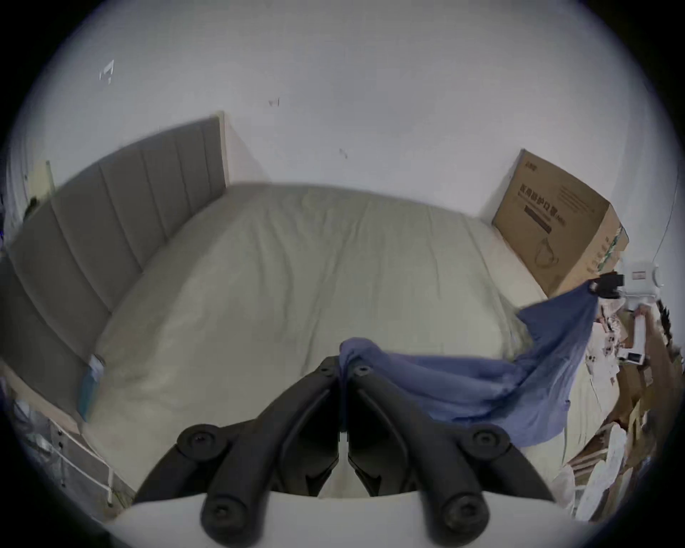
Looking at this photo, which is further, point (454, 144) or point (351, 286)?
point (454, 144)

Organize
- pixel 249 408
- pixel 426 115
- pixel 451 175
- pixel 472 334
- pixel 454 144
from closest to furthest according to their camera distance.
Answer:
pixel 249 408 → pixel 472 334 → pixel 426 115 → pixel 454 144 → pixel 451 175

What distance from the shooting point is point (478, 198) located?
912 mm

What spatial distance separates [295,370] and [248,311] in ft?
0.52

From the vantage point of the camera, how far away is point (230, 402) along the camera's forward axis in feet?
0.83

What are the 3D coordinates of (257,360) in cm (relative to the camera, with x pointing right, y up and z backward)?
(-14.9, -15.0, -31.6)

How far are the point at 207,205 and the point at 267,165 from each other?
1.155ft

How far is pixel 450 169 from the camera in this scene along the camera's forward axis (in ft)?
2.70

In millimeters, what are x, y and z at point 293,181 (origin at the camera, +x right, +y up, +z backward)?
(-242, 460, -918)

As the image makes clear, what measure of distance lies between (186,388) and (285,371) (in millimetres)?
189

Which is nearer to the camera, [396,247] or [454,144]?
[396,247]

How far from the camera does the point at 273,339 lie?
34.9 cm

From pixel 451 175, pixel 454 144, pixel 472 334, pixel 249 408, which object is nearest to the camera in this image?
pixel 249 408

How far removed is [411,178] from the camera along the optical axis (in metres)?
0.88

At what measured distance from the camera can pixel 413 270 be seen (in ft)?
1.77

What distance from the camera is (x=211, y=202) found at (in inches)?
27.95

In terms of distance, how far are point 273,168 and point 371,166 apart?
1.528 feet

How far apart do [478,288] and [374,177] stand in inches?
26.63

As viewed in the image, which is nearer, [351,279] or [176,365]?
[176,365]

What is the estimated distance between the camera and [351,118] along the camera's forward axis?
2.301 ft

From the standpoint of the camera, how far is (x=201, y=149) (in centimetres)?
57.0

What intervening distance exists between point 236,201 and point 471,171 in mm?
1119

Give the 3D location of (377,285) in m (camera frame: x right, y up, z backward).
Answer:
(0.082, -0.025, -0.481)
